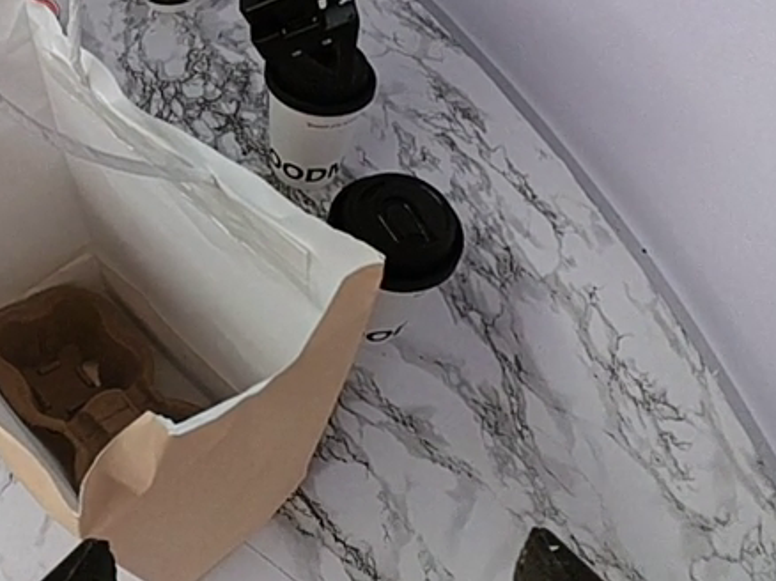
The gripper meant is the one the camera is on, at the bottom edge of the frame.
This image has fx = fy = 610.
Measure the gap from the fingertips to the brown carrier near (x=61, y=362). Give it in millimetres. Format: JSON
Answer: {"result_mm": 363}
